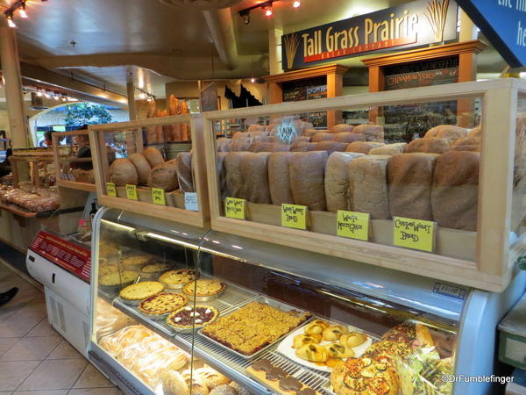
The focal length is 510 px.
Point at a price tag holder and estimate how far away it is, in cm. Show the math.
Position in the image: (414, 233)
Edge pixels: (393, 228), (434, 239)
Span in the image = √((434 - 393)² + (239 - 228)²) = 42 px
Real span ≈ 11.9 cm
Depth = focal length · real span / span in the image = 510 · 11.9 / 42 = 144.5 cm
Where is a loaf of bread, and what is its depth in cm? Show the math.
Position in the image: (456, 190)
Edge pixels: (454, 228), (458, 151)
Span in the image = √((458 - 454)² + (228 - 151)²) = 77 px
Real span ≈ 20.9 cm
Depth = focal length · real span / span in the image = 510 · 20.9 / 77 = 138.4 cm
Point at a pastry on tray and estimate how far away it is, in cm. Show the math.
Position in the image: (253, 326)
Edge pixels: (202, 333), (309, 316)
Span in the image = √((309 - 202)² + (333 - 316)²) = 108 px
Real span ≈ 45.8 cm
Depth = focal length · real span / span in the image = 510 · 45.8 / 108 = 216.3 cm
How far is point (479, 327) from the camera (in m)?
1.334
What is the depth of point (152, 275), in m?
2.686
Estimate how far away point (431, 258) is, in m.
1.383
